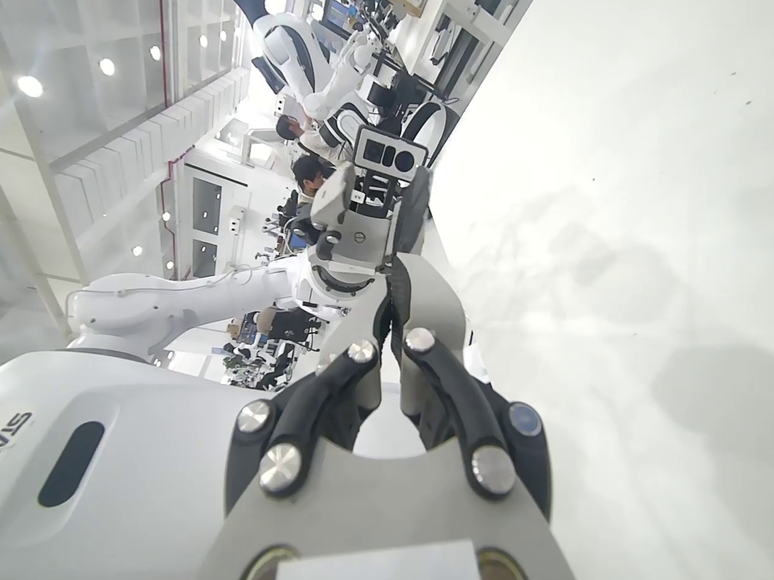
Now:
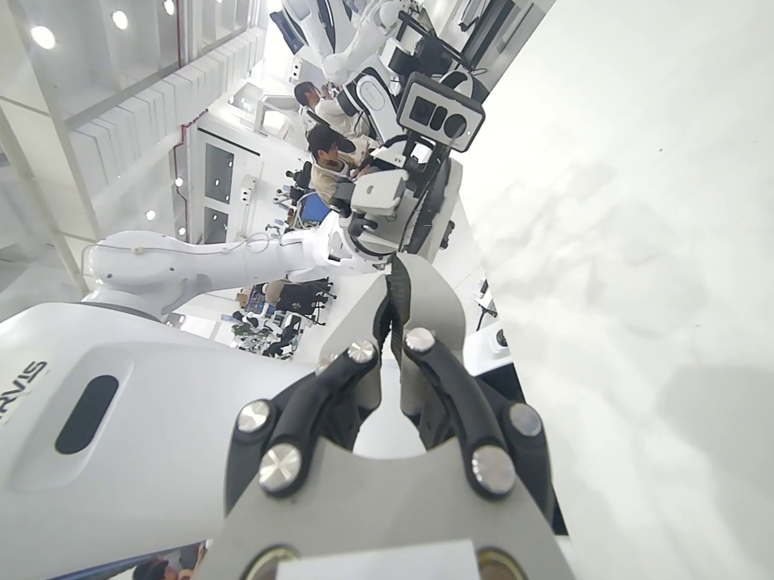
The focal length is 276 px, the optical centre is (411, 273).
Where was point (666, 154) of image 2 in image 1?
[599, 183]
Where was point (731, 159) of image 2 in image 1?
[648, 187]
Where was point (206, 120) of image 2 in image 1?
[193, 155]
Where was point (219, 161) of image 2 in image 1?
[207, 193]
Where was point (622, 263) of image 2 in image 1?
[573, 281]
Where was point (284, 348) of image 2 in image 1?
[278, 379]
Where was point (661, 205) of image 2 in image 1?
[599, 228]
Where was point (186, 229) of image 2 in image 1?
[174, 262]
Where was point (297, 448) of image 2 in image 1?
on the gripper
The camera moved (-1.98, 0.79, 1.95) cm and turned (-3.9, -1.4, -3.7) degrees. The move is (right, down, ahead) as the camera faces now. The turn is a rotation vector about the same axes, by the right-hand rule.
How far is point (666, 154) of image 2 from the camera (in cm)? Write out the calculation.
Match in image 1: (599, 183)
Lens distortion: small
With the camera's turn undone = (599, 183) rotated by (3.9, 1.4, 3.7) degrees = (620, 173)
Parallax in x = 620 - 666 = -46 px
Pixels from centre = 620 - 411 = 209 px
Depth = (focal length × move right - pixels from centre × move ahead) / parallax = (276 × (-1.98) - 209 × 1.95) / (-46) = (-546.48 - 407.55) / (-46) = -954.03 / (-46) = 20.7 cm
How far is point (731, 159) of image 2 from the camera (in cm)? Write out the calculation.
Match in image 1: (648, 187)
Lens distortion: small
With the camera's turn undone = (648, 187) rotated by (3.9, 1.4, 3.7) degrees = (671, 180)
Parallax in x = 671 - 731 = -60 px
Pixels from centre = 671 - 411 = 260 px
Depth = (focal length × move right - pixels from centre × move ahead) / parallax = (276 × (-1.98) - 260 × 1.95) / (-60) = (-546.48 - 507) / (-60) = -1053.48 / (-60) = 17.6 cm
